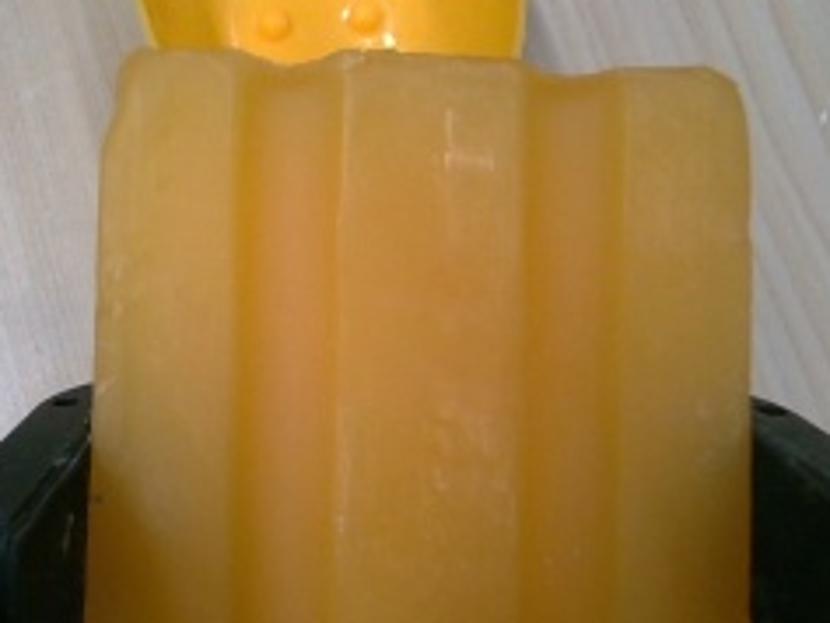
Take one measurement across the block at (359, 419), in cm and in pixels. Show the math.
Real size ≈ 6.5 cm
Opposite edges: (93, 417), (751, 424)
Apparent size = √((751 − 93)² + (424 − 417)²) = 658 px
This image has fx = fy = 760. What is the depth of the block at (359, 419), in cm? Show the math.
Depth = focal length × real size / apparent size = 760 × 6.5 / 658 = 7.5 cm
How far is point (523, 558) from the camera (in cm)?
7.4
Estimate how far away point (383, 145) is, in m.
0.073
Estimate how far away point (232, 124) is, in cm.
7.5
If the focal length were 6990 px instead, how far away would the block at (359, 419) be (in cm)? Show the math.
Depth = focal length × real size / apparent size = 6990 × 6.5 / 658 = 69.1 cm
